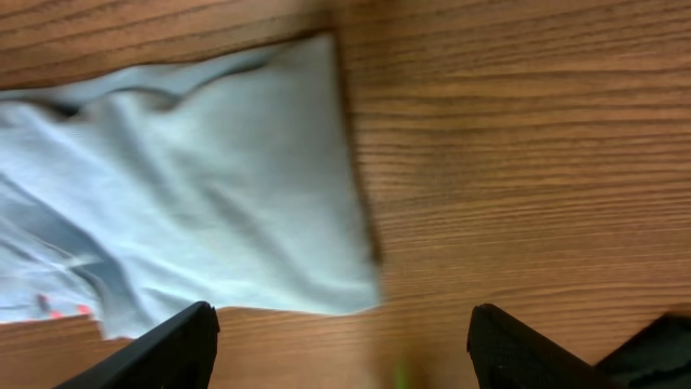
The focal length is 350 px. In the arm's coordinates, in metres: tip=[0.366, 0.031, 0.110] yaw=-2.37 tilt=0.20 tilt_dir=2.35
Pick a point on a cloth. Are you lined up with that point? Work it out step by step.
Cloth: pixel (180, 203)
Going straight down, the gripper lands at: (343, 131)
Gap right in the image ≈ -0.102 m
Gap up in the image ≈ -0.050 m
Image right, in the arm's axes = (cos(yaw), sin(yaw)) = (cos(-2.37), sin(-2.37)) = (-0.717, -0.697)
Image up, in the arm's axes = (-sin(yaw), cos(yaw)) = (0.697, -0.717)
Move = gap right × image right + gap up × image up = -0.102 × (-0.717, -0.697) + (-0.050) × (0.697, -0.717) = (0.038, 0.107) m
Goal = tip + move = (0.366, 0.031) + (0.038, 0.107) = (0.404, 0.138) m
Length of the move = √(0.038² + 0.107²) = 0.114 m
Lined up (within 0.02 m)? 0.114 ≥ 0.02, so no
